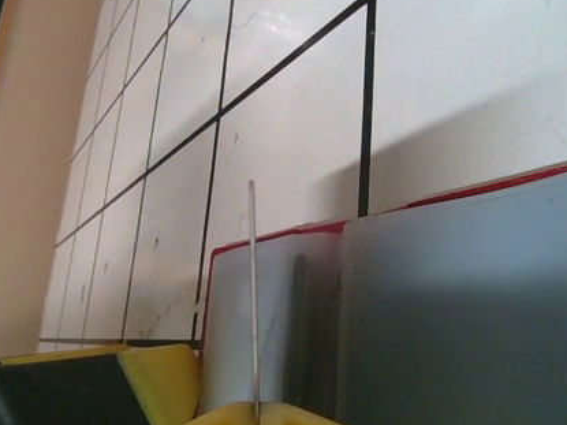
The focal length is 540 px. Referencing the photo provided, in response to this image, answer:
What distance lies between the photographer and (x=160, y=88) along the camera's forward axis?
0.334 m

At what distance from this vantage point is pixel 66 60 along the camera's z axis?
2.263 feet

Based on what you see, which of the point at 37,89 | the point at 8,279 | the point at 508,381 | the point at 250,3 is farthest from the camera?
the point at 37,89

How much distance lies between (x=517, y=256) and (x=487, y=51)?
0.048 meters

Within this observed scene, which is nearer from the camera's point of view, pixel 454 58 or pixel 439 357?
pixel 439 357

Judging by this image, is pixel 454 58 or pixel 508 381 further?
pixel 454 58

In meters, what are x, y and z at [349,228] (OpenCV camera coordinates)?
(0.015, 0.004, 0.129)

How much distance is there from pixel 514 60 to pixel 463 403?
6.7 centimetres

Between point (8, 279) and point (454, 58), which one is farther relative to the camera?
point (8, 279)

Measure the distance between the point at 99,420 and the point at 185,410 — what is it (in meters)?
0.028

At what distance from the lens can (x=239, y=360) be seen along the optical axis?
0.152m

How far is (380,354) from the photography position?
114 millimetres

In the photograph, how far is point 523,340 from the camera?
0.088 metres

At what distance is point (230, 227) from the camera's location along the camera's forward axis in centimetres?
20.5

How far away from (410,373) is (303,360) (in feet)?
0.111

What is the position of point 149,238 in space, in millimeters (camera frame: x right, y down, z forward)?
(-73, 14, 289)

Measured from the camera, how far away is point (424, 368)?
0.104m

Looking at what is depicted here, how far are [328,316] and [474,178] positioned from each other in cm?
4.6

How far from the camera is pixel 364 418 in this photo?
113 mm

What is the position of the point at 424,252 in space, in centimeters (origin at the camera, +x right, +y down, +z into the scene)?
(2.8, 0.8, 11.0)

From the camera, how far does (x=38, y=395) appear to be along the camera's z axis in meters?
0.137

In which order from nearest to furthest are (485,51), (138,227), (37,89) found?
(485,51) → (138,227) → (37,89)

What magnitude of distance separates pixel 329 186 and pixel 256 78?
0.079 meters
